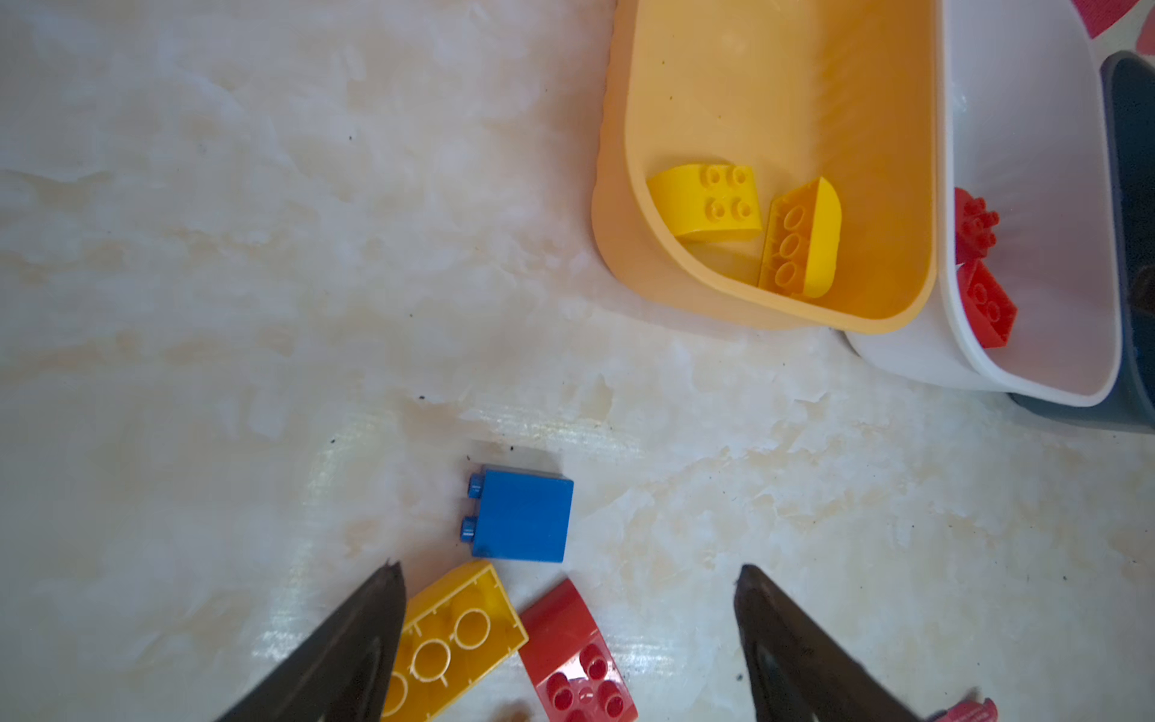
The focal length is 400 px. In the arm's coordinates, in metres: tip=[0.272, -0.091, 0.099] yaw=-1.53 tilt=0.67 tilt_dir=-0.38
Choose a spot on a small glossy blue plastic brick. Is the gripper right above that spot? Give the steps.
Small glossy blue plastic brick: pixel (519, 527)
Spot straight below the gripper: (507, 513)
Gap right in the image ≈ 0.005 m
Gap up in the image ≈ -0.006 m
Image right, in the arm's axes = (cos(yaw), sin(yaw)) = (cos(-1.53), sin(-1.53)) = (0.041, -0.999)
Image up, in the arm's axes = (-sin(yaw), cos(yaw)) = (0.999, 0.041)
Move = gap right × image right + gap up × image up = 0.005 × (0.041, -0.999) + (-0.006) × (0.999, 0.041) = (-0.006, -0.005) m
New position = tip + move = (0.272, -0.091) + (-0.006, -0.005) = (0.266, -0.096) m
Length of the move = √((-0.006)² + (-0.005)²) = 0.008 m
Lined up (within 0.02 m)? 0.008 < 0.02, so yes
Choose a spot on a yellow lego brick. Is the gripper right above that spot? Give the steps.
Yellow lego brick: pixel (463, 630)
Spot straight below the gripper: (507, 513)
Gap right in the image ≈ -0.018 m
Gap up in the image ≈ -0.038 m
Image right, in the arm's axes = (cos(yaw), sin(yaw)) = (cos(-1.53), sin(-1.53)) = (0.041, -0.999)
Image up, in the arm's axes = (-sin(yaw), cos(yaw)) = (0.999, 0.041)
Move = gap right × image right + gap up × image up = -0.018 × (0.041, -0.999) + (-0.038) × (0.999, 0.041) = (-0.039, 0.016) m
New position = tip + move = (0.272, -0.091) + (-0.039, 0.016) = (0.233, -0.075) m
Length of the move = √((-0.039)² + 0.016²) = 0.042 m
Lined up (within 0.02 m)? 0.042 ≥ 0.02, so no
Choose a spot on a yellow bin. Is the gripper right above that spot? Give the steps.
Yellow bin: pixel (796, 88)
Spot straight below the gripper: (507, 513)
Gap right in the image ≈ 0.180 m
Gap up in the image ≈ 0.227 m
Image right, in the arm's axes = (cos(yaw), sin(yaw)) = (cos(-1.53), sin(-1.53)) = (0.041, -0.999)
Image up, in the arm's axes = (-sin(yaw), cos(yaw)) = (0.999, 0.041)
Move = gap right × image right + gap up × image up = 0.180 × (0.041, -0.999) + 0.227 × (0.999, 0.041) = (0.234, -0.171) m
New position = tip + move = (0.272, -0.091) + (0.234, -0.171) = (0.506, -0.262) m
Length of the move = √(0.234² + (-0.171)²) = 0.290 m
Lined up (within 0.02 m)? 0.290 ≥ 0.02, so no
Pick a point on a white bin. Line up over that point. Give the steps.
White bin: pixel (1024, 94)
Spot straight below the gripper: (507, 513)
Gap right in the image ≈ 0.356 m
Gap up in the image ≈ 0.242 m
Image right, in the arm's axes = (cos(yaw), sin(yaw)) = (cos(-1.53), sin(-1.53)) = (0.041, -0.999)
Image up, in the arm's axes = (-sin(yaw), cos(yaw)) = (0.999, 0.041)
Move = gap right × image right + gap up × image up = 0.356 × (0.041, -0.999) + 0.242 × (0.999, 0.041) = (0.256, -0.346) m
New position = tip + move = (0.272, -0.091) + (0.256, -0.346) = (0.528, -0.437) m
Length of the move = √(0.256² + (-0.346)²) = 0.430 m
Lined up already (within 0.02 m)? 0.430 ≥ 0.02, so no
